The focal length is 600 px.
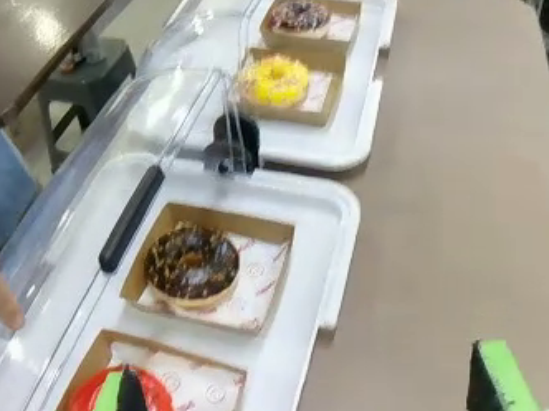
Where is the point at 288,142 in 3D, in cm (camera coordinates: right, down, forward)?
(1.7, -7.6, 72.0)

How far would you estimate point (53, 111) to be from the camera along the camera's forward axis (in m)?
2.01

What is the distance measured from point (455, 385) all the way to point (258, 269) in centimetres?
22.0

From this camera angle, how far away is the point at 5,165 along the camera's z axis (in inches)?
35.99

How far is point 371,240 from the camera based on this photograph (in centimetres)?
63.2

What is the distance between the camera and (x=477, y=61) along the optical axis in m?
0.87

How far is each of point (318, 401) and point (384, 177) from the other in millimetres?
293

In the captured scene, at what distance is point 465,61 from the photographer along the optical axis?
33.96 inches

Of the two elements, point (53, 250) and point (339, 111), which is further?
point (339, 111)

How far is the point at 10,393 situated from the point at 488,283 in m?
0.46

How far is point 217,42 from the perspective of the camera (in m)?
0.58

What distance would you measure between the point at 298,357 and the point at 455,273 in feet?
0.63

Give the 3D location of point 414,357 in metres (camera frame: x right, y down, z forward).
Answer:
(0.130, 0.141, 0.536)

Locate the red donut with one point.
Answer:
(161, 398)

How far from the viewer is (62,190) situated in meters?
0.43

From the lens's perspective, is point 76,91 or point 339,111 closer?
point 339,111

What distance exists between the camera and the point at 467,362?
0.53 meters

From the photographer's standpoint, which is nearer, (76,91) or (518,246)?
(518,246)
